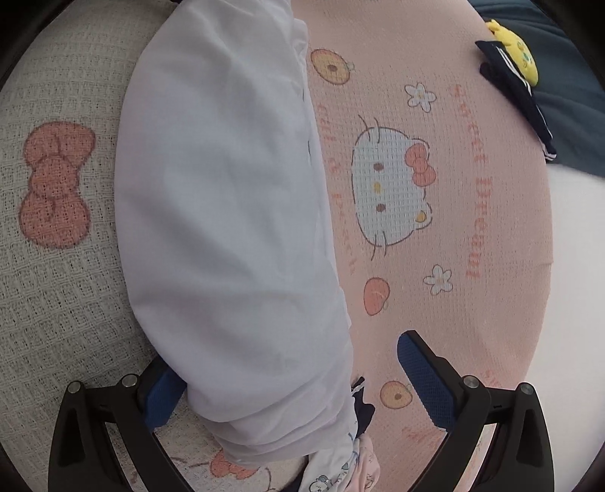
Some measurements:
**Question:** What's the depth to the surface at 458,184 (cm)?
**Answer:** Around 32.1 cm.

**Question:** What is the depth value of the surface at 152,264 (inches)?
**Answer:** Around 3.1 in.

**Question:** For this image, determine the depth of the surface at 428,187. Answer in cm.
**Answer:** Around 33.6 cm.

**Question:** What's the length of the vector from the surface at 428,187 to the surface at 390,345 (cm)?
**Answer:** Around 30.5 cm.

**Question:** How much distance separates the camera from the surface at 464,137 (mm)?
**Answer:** Around 290 mm.

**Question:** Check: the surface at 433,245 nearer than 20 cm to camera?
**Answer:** No.

